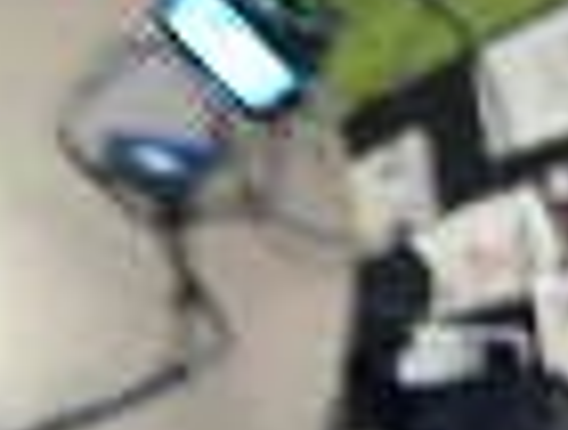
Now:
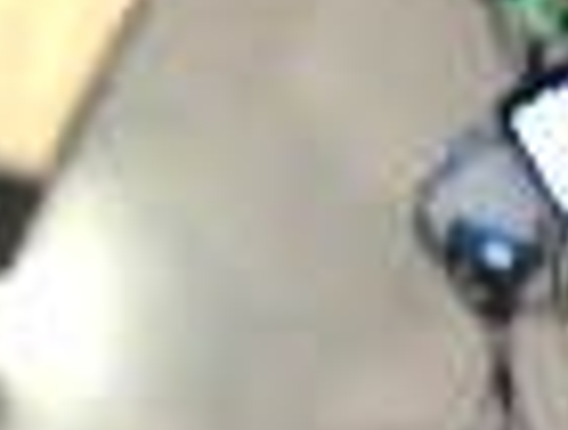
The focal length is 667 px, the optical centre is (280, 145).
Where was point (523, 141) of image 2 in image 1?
[188, 47]
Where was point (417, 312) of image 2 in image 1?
[82, 231]
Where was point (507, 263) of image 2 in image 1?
[171, 170]
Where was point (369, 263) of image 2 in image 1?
[26, 192]
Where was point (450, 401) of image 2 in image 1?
[132, 314]
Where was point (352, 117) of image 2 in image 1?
out of view
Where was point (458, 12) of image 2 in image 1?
out of view
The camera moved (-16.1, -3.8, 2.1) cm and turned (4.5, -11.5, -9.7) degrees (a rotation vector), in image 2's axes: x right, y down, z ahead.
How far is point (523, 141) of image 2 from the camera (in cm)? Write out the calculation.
In image 1: (188, 47)
Lens distortion: too large to triangulate
Depth by eye: about 52.5 cm
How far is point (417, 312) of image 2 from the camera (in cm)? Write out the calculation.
In image 1: (82, 231)
Lens distortion: too large to triangulate
Depth by eye: about 45.7 cm
